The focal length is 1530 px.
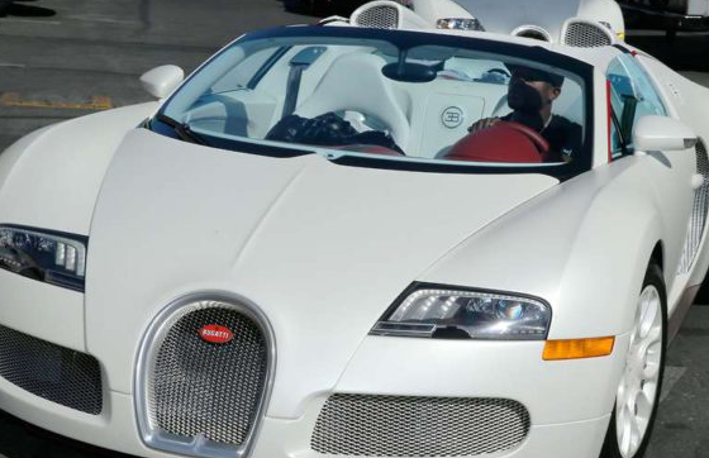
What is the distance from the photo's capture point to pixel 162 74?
241 inches

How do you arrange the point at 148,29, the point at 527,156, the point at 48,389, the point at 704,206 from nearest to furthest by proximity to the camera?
the point at 48,389
the point at 527,156
the point at 704,206
the point at 148,29

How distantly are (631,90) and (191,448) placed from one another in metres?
2.95

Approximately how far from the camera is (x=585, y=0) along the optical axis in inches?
588

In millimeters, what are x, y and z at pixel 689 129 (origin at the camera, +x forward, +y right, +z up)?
(5462, 1194, 354)

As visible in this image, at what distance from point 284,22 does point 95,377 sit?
648 inches

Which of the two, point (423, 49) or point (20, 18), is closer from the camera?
point (423, 49)

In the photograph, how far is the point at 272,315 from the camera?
4187mm

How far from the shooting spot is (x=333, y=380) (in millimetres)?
4083

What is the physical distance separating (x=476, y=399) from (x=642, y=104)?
2.47 meters

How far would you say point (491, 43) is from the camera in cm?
599

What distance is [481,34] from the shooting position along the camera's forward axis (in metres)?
6.20

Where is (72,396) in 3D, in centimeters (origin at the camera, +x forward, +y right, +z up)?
(433, -80, -48)

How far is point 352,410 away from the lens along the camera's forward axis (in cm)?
413

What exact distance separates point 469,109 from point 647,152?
0.74m

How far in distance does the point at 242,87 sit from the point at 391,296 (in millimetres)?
2057

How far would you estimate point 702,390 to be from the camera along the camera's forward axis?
582 cm

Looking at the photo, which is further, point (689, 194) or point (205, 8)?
point (205, 8)

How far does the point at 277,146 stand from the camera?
5.29m

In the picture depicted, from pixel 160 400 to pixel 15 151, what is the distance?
4.80ft

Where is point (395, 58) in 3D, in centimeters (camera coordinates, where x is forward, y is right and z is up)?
(603, 16, 67)

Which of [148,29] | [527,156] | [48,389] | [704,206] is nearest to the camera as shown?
[48,389]

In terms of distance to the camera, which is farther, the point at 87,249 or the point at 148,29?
the point at 148,29
